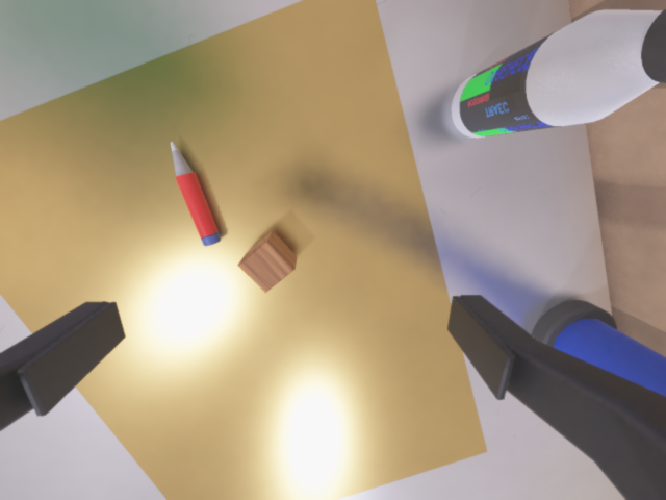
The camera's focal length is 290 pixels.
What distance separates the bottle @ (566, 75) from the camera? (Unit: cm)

about 14.8 cm

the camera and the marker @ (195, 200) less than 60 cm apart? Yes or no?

yes

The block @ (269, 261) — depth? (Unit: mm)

about 256 mm

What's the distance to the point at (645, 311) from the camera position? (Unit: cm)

about 50.9 cm

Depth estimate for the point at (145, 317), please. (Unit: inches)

about 12.0 in

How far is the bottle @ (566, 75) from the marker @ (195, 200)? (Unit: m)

about 0.271 m

